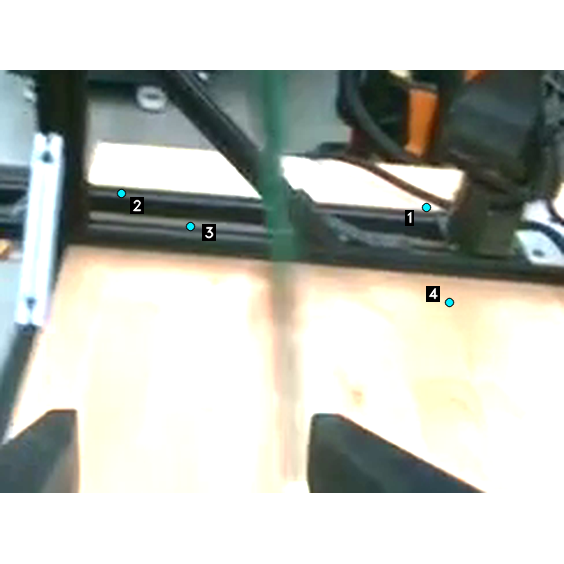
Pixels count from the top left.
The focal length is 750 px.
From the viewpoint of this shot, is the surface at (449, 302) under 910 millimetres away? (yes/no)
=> yes
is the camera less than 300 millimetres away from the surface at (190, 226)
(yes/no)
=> no
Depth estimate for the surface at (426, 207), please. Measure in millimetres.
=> 747
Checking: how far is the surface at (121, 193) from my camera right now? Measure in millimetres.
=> 681
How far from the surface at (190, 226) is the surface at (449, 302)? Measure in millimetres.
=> 226
